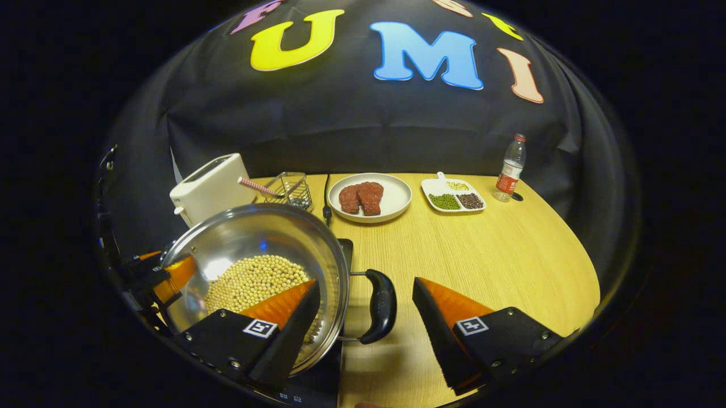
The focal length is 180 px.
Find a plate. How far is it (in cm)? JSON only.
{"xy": [397, 190], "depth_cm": 47.5}
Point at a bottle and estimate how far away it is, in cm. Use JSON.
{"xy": [515, 154], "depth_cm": 34.0}
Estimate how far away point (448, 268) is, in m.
0.276
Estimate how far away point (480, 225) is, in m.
0.352
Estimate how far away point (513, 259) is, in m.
0.261
